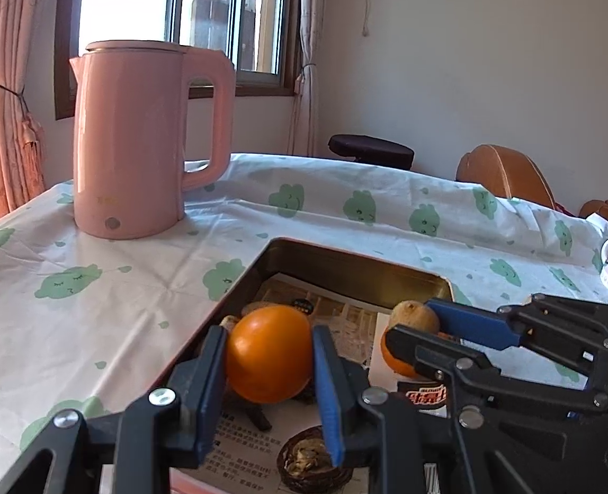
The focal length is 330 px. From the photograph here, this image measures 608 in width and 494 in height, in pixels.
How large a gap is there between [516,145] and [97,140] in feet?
8.806

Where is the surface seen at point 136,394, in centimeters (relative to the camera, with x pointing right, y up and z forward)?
(-9.7, -8.7, 15.8)

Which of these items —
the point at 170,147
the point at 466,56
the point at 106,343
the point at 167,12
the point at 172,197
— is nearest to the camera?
the point at 106,343

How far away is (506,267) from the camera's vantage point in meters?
0.373

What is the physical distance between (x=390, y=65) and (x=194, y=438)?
104.24 inches

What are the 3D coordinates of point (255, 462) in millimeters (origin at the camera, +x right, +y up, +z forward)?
(-22, -110, 137)

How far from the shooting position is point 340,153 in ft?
6.808

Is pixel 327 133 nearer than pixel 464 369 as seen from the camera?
No

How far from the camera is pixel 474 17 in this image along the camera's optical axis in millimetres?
1749

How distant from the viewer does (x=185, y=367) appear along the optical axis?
0.091 m

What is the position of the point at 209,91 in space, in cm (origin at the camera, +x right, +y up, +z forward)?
(-43.8, 75.0, 138.4)

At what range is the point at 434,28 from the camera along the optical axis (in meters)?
1.915

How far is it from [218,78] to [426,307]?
1.009 ft

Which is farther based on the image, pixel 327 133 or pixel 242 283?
pixel 327 133

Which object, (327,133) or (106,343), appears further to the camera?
(327,133)

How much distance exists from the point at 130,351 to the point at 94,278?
0.334ft

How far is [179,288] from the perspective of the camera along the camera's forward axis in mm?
253

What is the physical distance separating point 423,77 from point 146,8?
197.2 centimetres

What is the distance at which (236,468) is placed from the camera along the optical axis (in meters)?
0.132

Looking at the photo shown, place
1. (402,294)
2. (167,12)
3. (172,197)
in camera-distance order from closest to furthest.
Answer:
(402,294) → (172,197) → (167,12)

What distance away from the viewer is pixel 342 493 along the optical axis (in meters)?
0.127

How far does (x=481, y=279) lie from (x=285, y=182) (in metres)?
0.275

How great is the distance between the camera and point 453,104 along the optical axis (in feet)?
6.965
